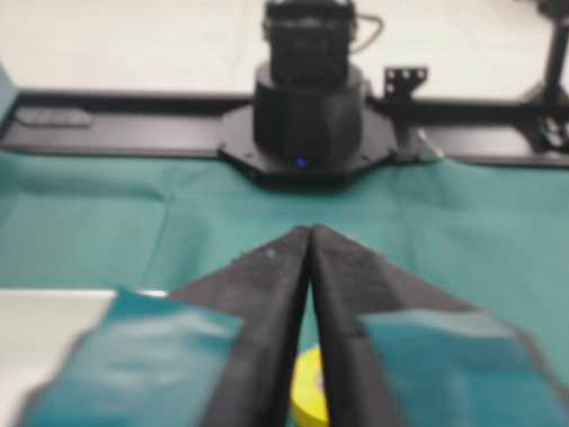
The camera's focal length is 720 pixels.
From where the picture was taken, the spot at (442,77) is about 10 ft away.
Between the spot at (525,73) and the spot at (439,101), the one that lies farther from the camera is the spot at (525,73).
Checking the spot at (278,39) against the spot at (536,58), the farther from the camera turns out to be the spot at (536,58).
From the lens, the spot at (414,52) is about 11 ft away.
